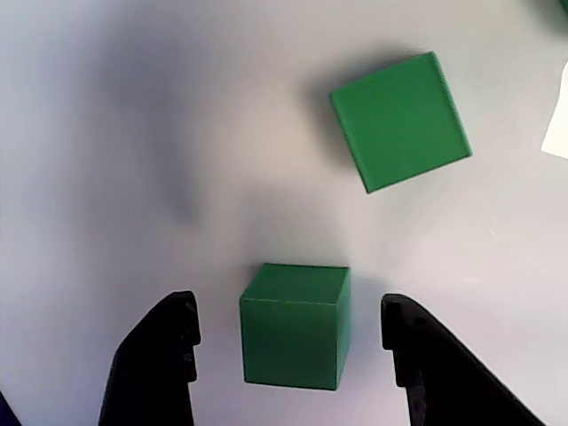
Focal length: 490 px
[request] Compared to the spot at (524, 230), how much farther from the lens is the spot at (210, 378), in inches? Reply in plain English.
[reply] Along the viewing axis, the spot at (210, 378) lies beyond the spot at (524, 230) by 1.0 inches.
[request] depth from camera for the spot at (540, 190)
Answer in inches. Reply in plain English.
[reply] The spot at (540, 190) sits 4.4 inches from the camera.
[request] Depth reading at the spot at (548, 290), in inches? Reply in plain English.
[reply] The distance from the camera to the spot at (548, 290) comes out to 4.6 inches.
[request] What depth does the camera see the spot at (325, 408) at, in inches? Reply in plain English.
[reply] Looking through the camera, the spot at (325, 408) is about 5.4 inches away.
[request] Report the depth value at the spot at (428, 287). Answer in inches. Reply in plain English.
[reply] The distance between the lens and the spot at (428, 287) is 4.8 inches.
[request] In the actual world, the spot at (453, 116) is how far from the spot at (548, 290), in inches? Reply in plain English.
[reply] The direct distance between the spot at (453, 116) and the spot at (548, 290) works out to 2.3 inches.
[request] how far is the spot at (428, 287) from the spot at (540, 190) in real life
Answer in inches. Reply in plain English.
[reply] The distance from the spot at (540, 190) to the spot at (428, 287) is 1.5 inches.
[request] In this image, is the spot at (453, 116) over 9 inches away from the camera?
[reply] Nope
